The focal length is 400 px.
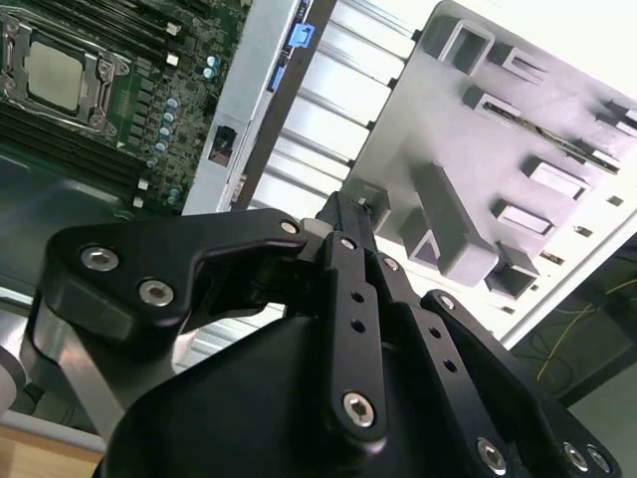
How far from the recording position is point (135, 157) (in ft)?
1.160

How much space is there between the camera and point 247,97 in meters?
0.176

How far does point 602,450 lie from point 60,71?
1.282 feet

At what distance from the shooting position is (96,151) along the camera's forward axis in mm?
350

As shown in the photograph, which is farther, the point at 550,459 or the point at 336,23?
the point at 336,23

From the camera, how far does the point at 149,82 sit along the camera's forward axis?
12.34 inches

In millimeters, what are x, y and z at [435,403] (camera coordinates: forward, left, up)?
(76, -23, -33)

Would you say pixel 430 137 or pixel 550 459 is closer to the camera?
pixel 550 459

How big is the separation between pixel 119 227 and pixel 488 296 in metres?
0.441

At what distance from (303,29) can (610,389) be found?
2.119 meters

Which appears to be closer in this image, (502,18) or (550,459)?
(550,459)

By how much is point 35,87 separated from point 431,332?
14.47 inches

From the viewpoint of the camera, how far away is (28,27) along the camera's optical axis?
0.972ft

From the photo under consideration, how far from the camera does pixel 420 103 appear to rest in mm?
333

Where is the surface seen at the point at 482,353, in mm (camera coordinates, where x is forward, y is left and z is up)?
(106, -45, -32)

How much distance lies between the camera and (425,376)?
8.3 centimetres

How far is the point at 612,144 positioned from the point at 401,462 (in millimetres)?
388

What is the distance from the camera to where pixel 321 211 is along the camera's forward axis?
0.164 m

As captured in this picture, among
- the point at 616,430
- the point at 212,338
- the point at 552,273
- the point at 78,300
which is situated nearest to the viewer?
the point at 78,300

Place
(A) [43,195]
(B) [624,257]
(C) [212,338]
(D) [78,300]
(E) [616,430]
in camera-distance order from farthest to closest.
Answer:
1. (E) [616,430]
2. (B) [624,257]
3. (C) [212,338]
4. (A) [43,195]
5. (D) [78,300]

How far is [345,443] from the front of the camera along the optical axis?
0.060m

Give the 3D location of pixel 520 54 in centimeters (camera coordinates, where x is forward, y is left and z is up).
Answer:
(28.7, -14.9, 13.4)

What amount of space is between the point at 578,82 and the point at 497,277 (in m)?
0.195
